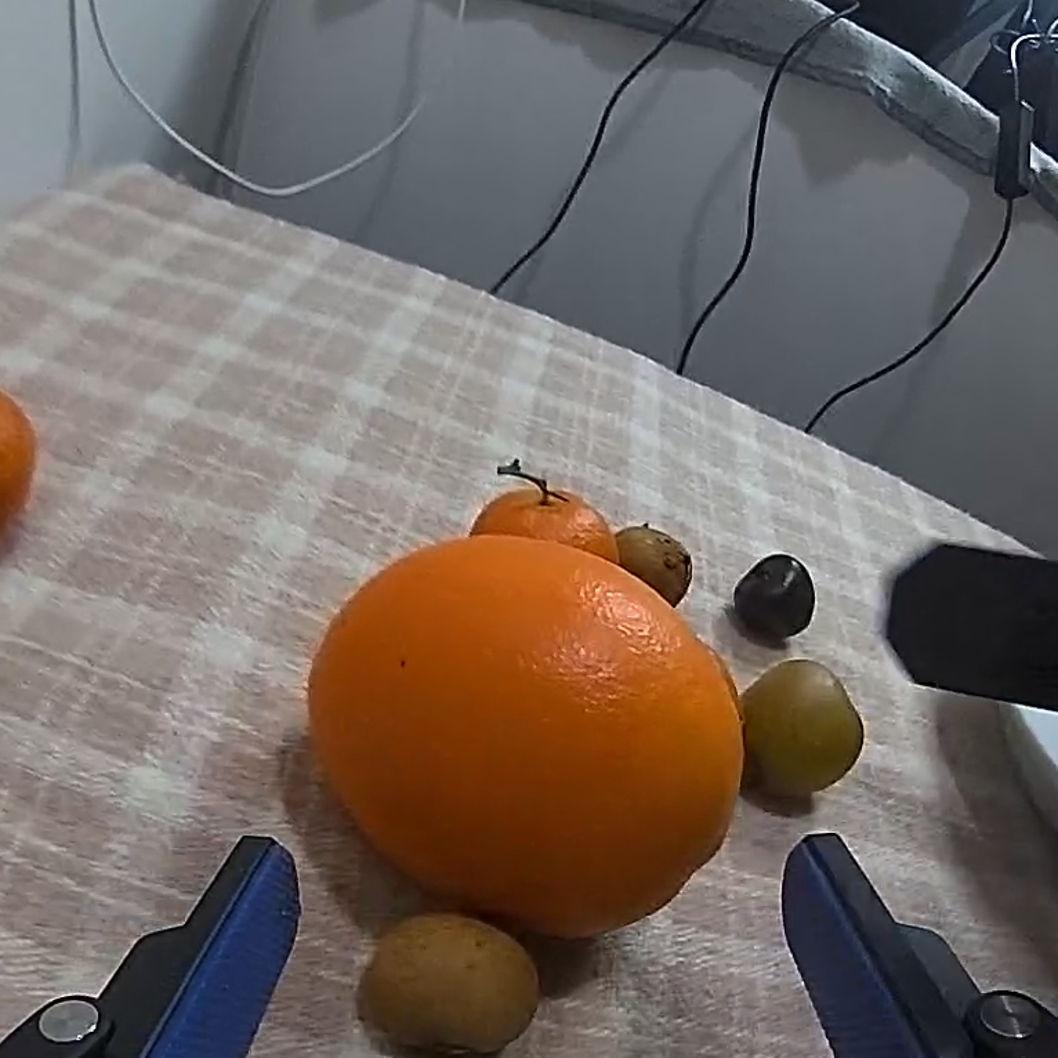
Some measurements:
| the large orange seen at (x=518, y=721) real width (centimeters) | 6.9 |
